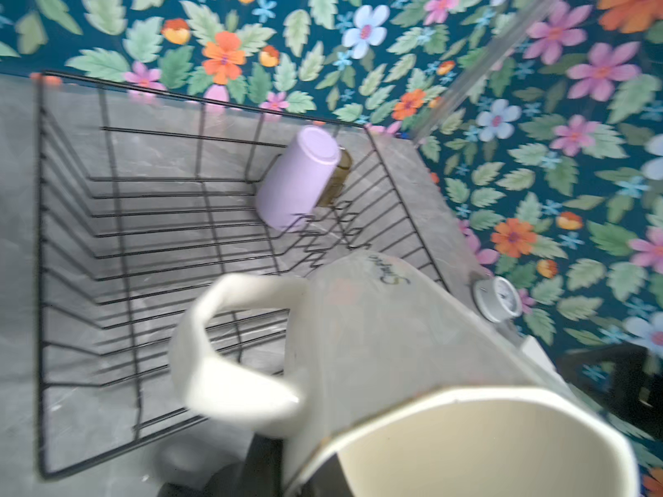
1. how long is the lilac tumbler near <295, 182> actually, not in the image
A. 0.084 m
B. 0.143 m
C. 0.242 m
B
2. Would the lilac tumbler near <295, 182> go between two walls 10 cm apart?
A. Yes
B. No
A
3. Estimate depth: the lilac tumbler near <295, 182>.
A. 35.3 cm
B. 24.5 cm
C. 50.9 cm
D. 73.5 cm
A
